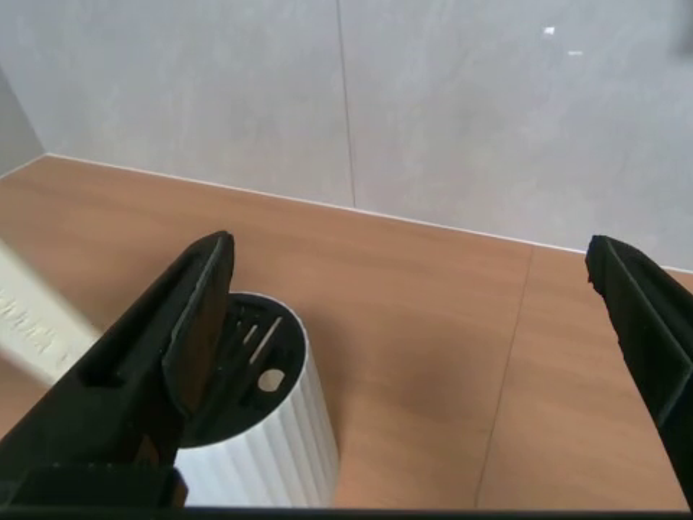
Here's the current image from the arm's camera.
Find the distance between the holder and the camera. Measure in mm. About 329 millimetres.
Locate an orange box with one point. I can't spot any orange box.
